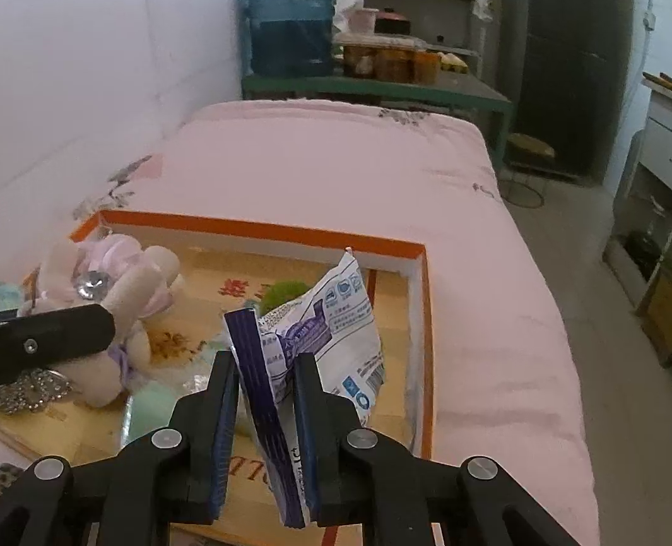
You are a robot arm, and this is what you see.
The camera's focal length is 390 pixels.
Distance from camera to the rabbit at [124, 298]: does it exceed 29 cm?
No
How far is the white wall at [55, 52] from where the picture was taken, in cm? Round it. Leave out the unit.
32
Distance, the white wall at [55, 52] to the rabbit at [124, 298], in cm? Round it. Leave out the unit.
41
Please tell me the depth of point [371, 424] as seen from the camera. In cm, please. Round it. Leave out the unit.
21
